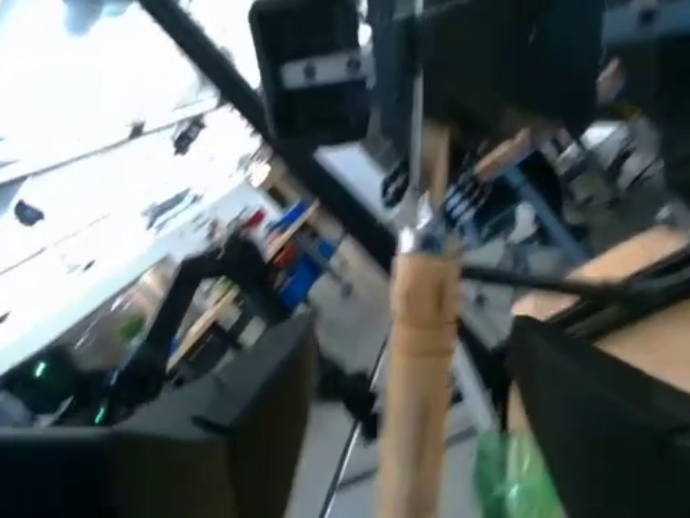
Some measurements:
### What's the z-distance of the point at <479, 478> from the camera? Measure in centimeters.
45.7 centimeters

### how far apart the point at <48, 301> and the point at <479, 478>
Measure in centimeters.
493.4 centimeters

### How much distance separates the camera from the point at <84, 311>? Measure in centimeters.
462.4 centimeters

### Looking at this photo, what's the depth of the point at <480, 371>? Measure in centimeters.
64.1 centimeters

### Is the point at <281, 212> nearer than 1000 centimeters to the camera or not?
yes

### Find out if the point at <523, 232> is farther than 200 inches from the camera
no

